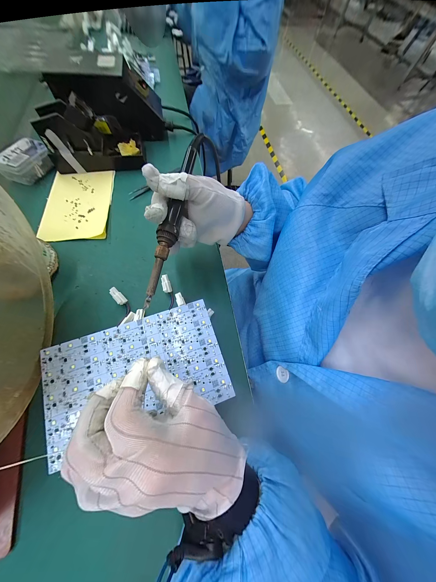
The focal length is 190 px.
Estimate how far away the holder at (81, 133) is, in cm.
34.7
